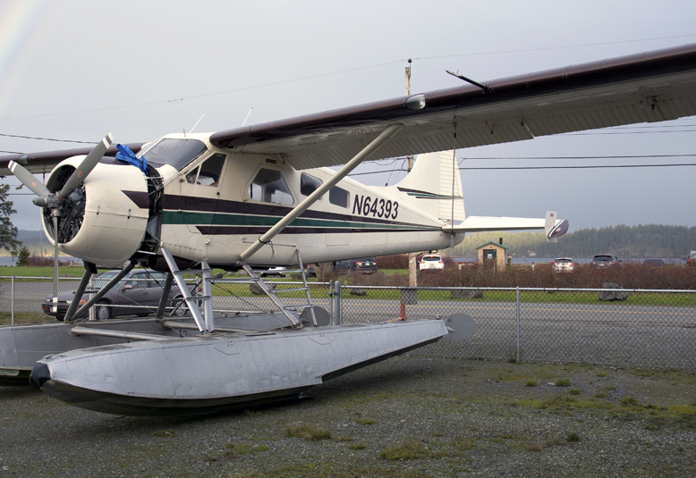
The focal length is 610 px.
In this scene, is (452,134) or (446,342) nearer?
(452,134)

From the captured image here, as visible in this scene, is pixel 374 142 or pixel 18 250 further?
pixel 18 250

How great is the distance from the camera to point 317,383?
24.6 feet

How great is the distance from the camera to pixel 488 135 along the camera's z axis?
29.1 ft

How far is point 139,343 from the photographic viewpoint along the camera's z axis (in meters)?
6.34

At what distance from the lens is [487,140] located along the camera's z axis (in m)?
9.01

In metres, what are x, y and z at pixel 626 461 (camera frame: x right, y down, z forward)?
(2.27, 1.82, 5.10)

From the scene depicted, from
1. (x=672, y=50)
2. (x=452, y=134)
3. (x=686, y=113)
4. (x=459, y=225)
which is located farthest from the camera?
(x=459, y=225)

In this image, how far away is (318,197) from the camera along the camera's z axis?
8.33 metres

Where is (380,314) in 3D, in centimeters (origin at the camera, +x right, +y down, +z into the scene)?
(79, 185, 1507)

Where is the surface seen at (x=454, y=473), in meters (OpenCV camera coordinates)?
(0.82, 1.82, 4.77)

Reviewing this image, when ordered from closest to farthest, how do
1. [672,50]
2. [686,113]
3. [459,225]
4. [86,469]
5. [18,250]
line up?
[86,469] → [672,50] → [686,113] → [459,225] → [18,250]

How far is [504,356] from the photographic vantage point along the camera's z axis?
11.2 meters

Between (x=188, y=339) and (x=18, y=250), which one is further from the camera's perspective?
(x=18, y=250)

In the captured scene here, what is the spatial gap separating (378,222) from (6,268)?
195 ft

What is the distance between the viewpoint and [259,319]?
34.9ft

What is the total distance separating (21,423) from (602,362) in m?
8.86

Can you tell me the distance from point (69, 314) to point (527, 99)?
694 centimetres

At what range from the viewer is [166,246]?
7.60 metres

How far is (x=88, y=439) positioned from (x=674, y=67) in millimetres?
6994

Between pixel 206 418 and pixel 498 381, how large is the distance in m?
4.35

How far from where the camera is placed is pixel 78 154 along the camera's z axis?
31.4 feet

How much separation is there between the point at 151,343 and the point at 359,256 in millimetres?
5215
